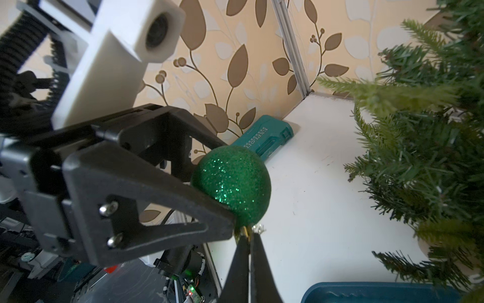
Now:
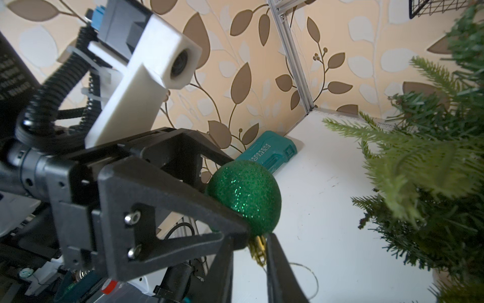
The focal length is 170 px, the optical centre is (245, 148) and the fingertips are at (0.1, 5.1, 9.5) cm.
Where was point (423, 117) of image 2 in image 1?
[410, 71]
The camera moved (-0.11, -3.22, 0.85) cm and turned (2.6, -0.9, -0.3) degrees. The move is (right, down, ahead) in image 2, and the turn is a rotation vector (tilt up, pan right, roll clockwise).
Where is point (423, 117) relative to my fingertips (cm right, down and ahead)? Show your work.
In image 1: (410, 71)
Lens distortion: small, but non-square pixels can throw off triangulation
Estimated depth ~ 14.0 cm
Right of the camera ~ 14.8 cm
Down from the camera ~ -2.4 cm
Offset = (right, down, depth) - fingertips = (14.8, -2.4, 14.0) - (0.1, 5.1, 9.5) = (14.7, -7.5, 4.5) cm
Between the fingers? no
